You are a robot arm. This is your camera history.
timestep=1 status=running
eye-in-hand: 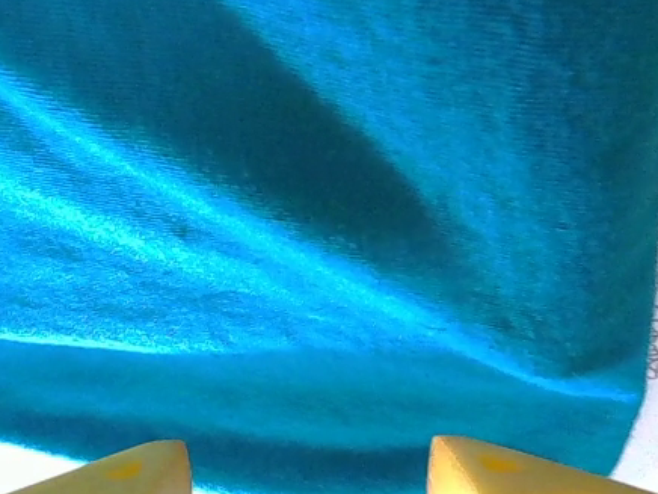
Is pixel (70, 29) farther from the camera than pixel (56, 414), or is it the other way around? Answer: Pixel (56, 414)
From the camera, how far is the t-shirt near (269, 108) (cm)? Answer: Approx. 9.4 centimeters
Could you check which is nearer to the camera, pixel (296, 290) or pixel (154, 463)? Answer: Pixel (154, 463)
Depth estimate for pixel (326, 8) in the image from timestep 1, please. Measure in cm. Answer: Approx. 8.2 centimeters
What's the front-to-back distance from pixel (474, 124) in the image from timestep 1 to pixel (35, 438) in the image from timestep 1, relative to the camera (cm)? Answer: Approx. 6.7 centimeters
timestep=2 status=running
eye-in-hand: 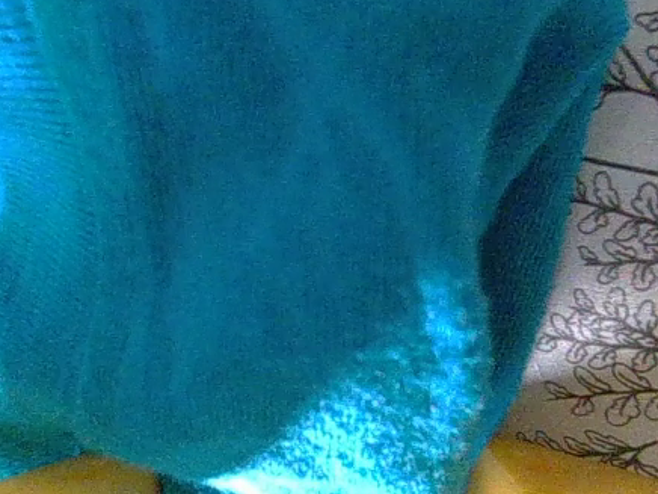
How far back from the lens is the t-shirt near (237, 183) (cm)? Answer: Approx. 7.1 centimeters
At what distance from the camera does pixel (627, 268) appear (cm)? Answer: Approx. 6.9 centimeters
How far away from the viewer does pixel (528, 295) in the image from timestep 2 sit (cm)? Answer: Approx. 7.5 centimeters
